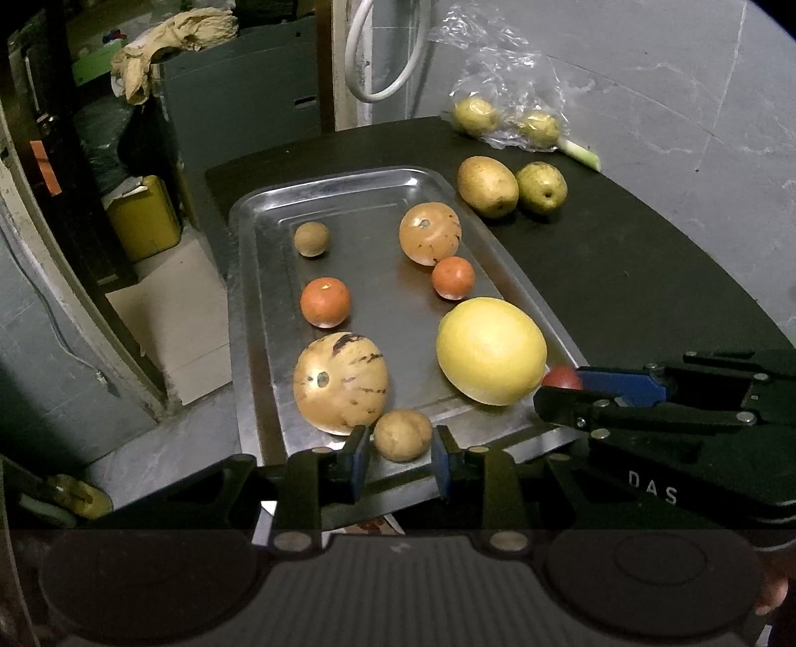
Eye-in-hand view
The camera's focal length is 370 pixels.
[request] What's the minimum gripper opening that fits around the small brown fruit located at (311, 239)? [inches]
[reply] 1.1 inches
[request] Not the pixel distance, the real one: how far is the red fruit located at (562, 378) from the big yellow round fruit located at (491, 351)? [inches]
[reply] 1.7 inches
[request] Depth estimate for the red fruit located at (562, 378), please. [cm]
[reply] 17.8 centimeters
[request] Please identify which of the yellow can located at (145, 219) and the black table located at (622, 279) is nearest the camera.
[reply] The black table
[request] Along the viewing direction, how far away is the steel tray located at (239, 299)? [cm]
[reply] 23.2 centimeters
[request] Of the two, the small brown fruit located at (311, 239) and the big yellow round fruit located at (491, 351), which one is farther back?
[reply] The small brown fruit
